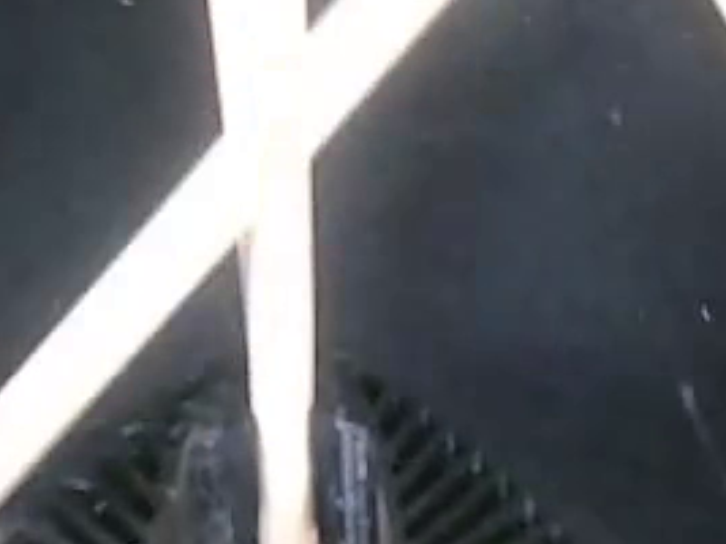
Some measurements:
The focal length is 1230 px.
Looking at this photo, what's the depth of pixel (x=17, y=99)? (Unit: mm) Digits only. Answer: 138
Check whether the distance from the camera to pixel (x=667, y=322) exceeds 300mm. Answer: No
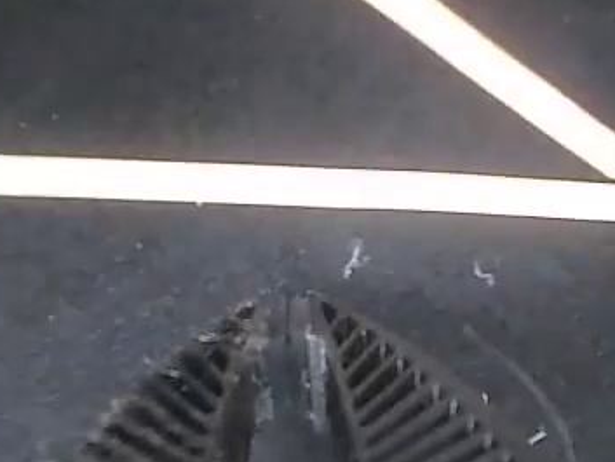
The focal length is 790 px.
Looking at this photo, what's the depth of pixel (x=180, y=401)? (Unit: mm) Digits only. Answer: 103
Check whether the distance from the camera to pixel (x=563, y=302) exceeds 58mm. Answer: Yes
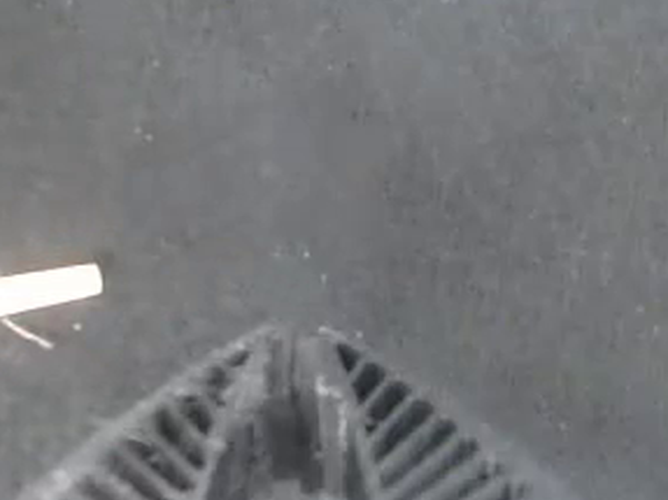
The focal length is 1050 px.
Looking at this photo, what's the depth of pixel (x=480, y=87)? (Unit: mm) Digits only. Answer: 153
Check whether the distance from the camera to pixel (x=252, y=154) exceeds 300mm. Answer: No
